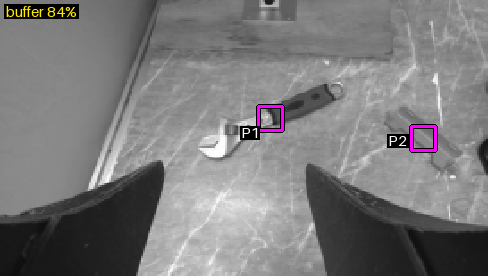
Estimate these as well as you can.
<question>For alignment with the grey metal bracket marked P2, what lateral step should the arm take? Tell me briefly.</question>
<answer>My estimate is 27.4 cm to the right.</answer>
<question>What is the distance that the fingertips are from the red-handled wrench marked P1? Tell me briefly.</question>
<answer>25.8 cm from the fingertips.</answer>
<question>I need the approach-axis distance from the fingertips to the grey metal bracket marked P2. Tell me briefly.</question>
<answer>Something like 15.5 cm.</answer>
